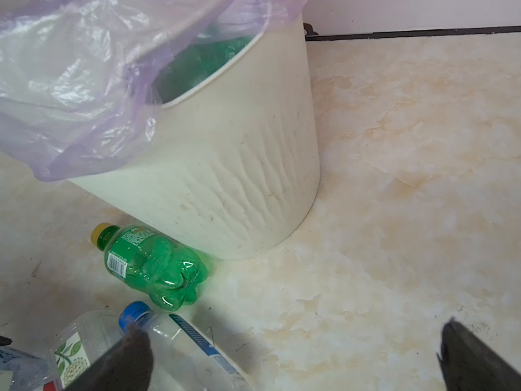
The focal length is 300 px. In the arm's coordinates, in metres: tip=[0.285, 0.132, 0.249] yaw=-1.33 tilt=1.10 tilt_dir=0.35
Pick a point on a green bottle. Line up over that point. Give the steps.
Green bottle: pixel (161, 267)
Going straight down, the gripper lands at: (346, 378)
Offset right in the image ≈ -0.182 m
Offset up in the image ≈ 0.094 m
Image right, in the arm's axes = (cos(yaw), sin(yaw)) = (cos(-1.33), sin(-1.33)) = (0.238, -0.971)
Image up, in the arm's axes = (-sin(yaw), cos(yaw)) = (0.971, 0.238)
Move = offset right × image right + offset up × image up = -0.182 × (0.238, -0.971) + 0.094 × (0.971, 0.238) = (0.048, 0.199) m
Goal = tip + move = (0.285, 0.132) + (0.048, 0.199) = (0.333, 0.331) m
Length of the move = √(0.048² + 0.199²) = 0.205 m
Lined up to begin with (within 0.02 m)? 0.205 ≥ 0.02, so no
